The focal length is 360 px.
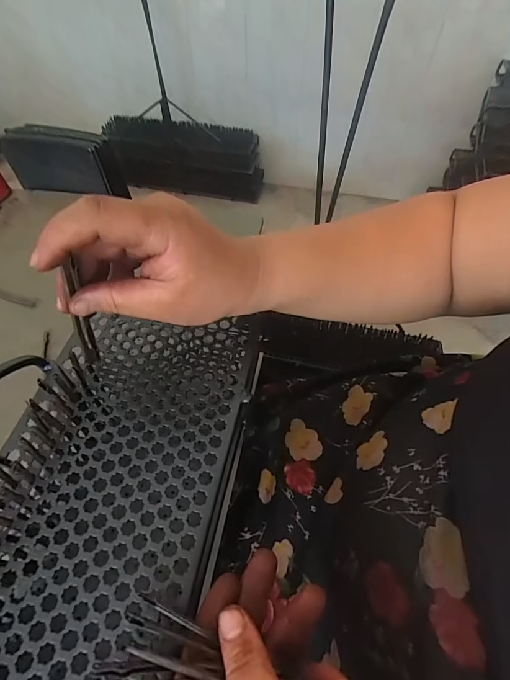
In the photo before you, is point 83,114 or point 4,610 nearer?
point 4,610

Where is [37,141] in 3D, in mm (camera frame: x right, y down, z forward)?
(-296, -271, 493)

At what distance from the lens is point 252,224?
4.612 ft

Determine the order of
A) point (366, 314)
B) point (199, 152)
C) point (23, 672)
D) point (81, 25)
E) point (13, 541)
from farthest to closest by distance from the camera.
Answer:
point (199, 152) → point (81, 25) → point (366, 314) → point (13, 541) → point (23, 672)

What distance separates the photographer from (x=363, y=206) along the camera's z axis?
4.701 ft

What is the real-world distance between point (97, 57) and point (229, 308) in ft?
4.170

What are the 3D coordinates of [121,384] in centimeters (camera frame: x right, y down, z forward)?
(-9.7, 3.3, 26.4)

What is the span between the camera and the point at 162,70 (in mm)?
1030

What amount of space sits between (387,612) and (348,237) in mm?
253

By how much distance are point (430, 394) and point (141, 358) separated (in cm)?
23.9

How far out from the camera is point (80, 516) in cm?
21.3

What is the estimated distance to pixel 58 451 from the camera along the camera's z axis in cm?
23.3

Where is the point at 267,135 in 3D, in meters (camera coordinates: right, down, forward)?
(0.041, -0.692, 1.226)

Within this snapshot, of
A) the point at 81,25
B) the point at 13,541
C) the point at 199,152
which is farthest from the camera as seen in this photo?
the point at 199,152

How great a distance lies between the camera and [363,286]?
289 millimetres

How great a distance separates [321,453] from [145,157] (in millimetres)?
1330

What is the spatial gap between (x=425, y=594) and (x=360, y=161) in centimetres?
136.8

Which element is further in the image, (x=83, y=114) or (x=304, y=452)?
(x=83, y=114)

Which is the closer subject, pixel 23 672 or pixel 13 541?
pixel 23 672

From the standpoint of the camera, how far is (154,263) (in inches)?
8.06

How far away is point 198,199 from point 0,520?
1312 millimetres

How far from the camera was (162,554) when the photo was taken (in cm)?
20.2

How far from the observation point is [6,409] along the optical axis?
13.69 inches
